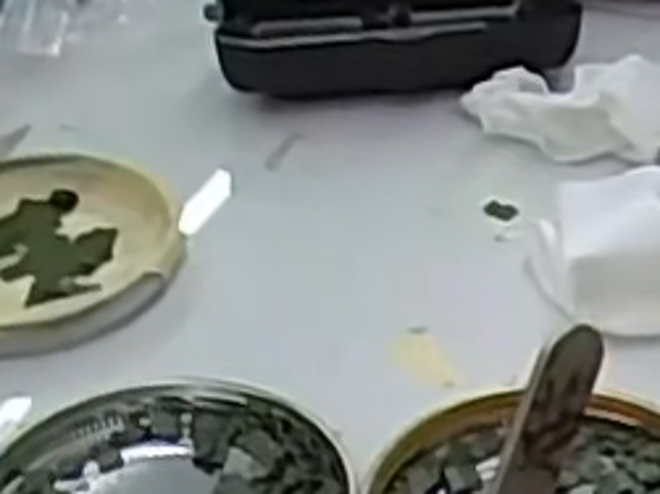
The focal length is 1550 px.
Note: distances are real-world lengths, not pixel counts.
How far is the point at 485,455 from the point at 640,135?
0.452 ft

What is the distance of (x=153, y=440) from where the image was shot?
349 millimetres

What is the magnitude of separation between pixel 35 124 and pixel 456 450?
0.653ft

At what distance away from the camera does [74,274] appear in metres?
0.41

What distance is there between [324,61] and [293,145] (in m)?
0.03

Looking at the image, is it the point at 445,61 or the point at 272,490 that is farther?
the point at 445,61

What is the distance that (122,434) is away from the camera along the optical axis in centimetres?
35.1

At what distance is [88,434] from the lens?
35.0cm

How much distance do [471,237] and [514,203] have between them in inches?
0.66

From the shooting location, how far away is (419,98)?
0.48m

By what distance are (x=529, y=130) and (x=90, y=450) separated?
16.6 centimetres

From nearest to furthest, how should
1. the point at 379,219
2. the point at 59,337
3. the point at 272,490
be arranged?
the point at 272,490 → the point at 59,337 → the point at 379,219

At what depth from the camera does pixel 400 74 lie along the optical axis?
483 millimetres

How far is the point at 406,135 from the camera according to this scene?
1.546 ft

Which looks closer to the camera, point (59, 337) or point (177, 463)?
point (177, 463)

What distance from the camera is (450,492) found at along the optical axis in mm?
330

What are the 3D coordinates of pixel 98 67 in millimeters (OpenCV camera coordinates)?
(-73, -57, 501)

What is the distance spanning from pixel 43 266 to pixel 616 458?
0.16 m

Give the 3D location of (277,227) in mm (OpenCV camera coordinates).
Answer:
(-14, -5, 421)

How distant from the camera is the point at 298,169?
448mm

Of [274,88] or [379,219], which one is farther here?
[274,88]

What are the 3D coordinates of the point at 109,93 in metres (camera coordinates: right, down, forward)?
(-0.069, -0.048, 0.494)

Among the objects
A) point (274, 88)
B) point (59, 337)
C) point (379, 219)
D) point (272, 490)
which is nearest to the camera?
point (272, 490)
